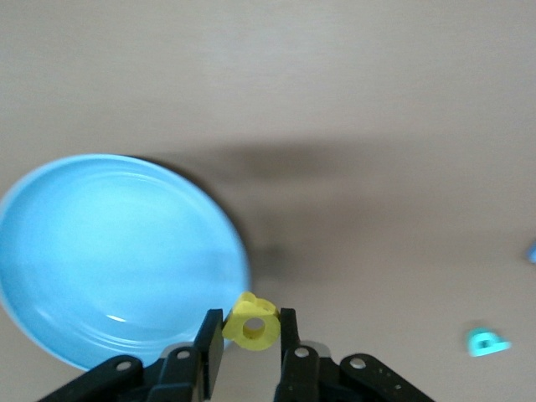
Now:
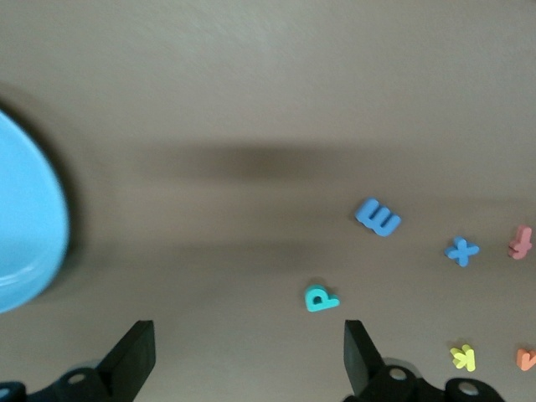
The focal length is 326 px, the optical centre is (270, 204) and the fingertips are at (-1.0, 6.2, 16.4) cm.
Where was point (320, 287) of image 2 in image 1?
[485, 330]
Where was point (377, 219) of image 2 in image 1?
out of view
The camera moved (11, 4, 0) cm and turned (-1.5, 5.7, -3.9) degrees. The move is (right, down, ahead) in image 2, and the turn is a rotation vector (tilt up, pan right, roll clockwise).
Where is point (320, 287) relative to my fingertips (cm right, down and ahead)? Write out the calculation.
Same point in image 1: (485, 330)
Lens distortion: small
With the camera's turn undone = (485, 330) rotated by (1.5, -5.7, 3.9) degrees = (431, 326)
Disparity in x = 431 - 320 = 111 px
Pixels from centre = 431 - 270 = 161 px
Depth = (focal length * move right - pixels from centre * move ahead) / disparity = (326 * 11 - 161 * 0) / 111 = (3586 - 0) / 111 = 3586 / 111 = 32.3 cm
Right of the camera = (x - centre x) * depth / focal length = (320 - 270) * 32.3 / 326 = 5.0 cm
Down from the camera = (y - centre y) * depth / focal length = (287 - 204) * 32.3 / 326 = 8.2 cm
From the fingertips = (right, down, depth) - fingertips = (5.0, 8.2, 32.3) - (-1.0, 6.2, 16.4) = (6.0, 2.0, 15.9) cm
Between the fingers? no
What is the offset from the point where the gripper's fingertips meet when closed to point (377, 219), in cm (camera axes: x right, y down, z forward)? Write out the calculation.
Same point in image 1: out of view, so can't triangulate
Depth by eye ≈ 29.1 cm
Right of the camera = (x - centre x) * depth / focal length = (377 - 270) * 29.1 / 326 = 9.6 cm
Down from the camera = (y - centre y) * depth / focal length = (219 - 204) * 29.1 / 326 = 1.3 cm
From the fingertips = (right, down, depth) - fingertips = (9.6, 1.3, 29.1) - (-1.0, 6.2, 16.4) = (10.6, -4.9, 12.7) cm
Between the fingers? no
